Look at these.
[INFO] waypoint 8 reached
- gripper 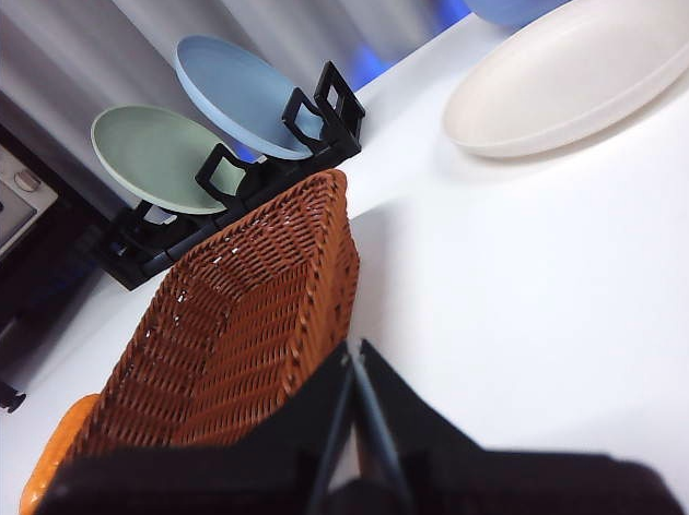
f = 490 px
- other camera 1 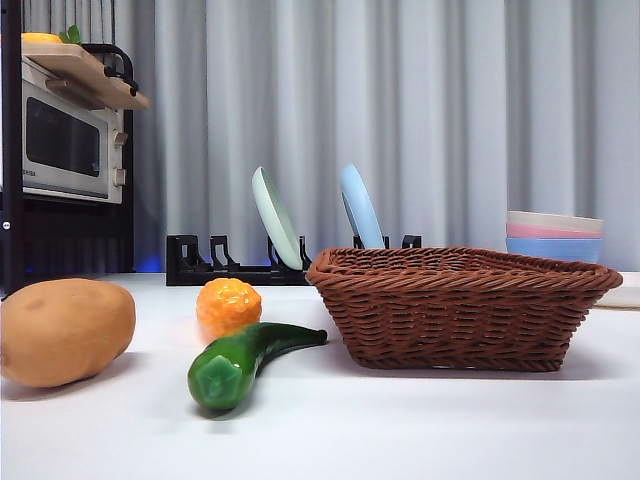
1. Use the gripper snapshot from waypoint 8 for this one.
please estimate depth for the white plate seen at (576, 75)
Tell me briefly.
393 mm from the camera.
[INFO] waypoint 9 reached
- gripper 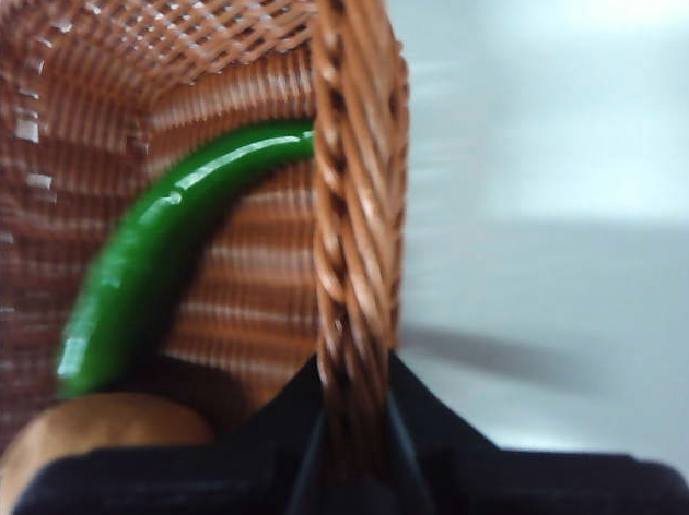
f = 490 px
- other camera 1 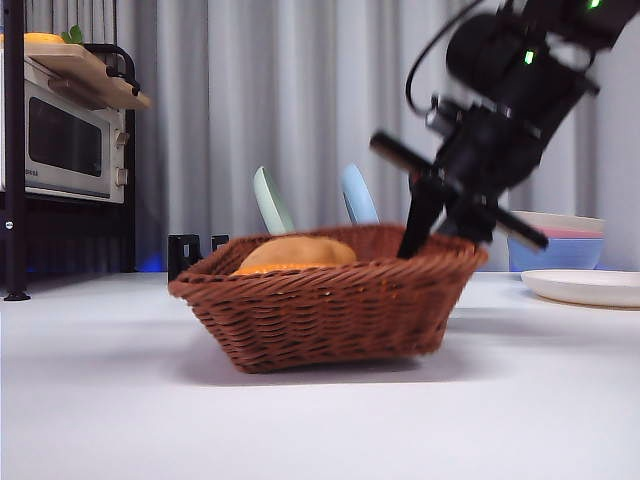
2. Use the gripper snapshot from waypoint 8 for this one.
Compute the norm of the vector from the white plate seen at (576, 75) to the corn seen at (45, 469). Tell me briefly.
Around 503 mm, point to point.
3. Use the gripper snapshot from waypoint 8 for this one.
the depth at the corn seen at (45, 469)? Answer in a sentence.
It's 363 mm away.
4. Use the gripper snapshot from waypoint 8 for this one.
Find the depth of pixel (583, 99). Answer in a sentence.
It's 364 mm away.
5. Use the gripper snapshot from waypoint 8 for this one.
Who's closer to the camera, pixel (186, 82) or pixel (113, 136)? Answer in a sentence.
The closer one is pixel (186, 82).
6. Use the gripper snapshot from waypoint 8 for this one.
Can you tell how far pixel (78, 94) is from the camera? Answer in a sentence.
I'd say 797 mm.
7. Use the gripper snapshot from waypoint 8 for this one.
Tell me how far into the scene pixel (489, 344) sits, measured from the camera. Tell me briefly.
Estimated at 260 mm.
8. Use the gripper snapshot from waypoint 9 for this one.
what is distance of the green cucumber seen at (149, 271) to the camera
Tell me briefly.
Somewhere near 206 mm.
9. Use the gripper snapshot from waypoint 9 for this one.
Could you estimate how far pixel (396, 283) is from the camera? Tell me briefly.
Roughly 125 mm.
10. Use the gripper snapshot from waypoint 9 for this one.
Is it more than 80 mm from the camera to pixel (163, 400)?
yes
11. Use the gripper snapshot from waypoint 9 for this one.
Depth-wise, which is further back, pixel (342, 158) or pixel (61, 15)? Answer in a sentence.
Pixel (61, 15) is the more distant one.
